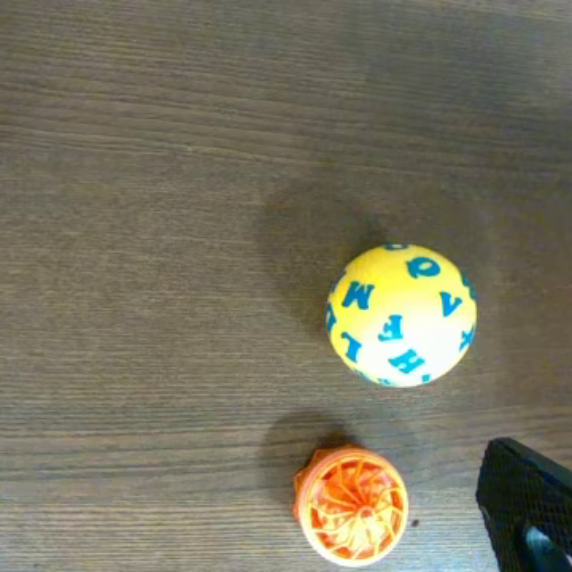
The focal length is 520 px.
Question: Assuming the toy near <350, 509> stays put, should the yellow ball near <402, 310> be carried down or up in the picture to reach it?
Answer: down

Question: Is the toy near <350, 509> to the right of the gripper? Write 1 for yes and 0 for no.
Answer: 1

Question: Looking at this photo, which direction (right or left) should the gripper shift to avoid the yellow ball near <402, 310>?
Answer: left

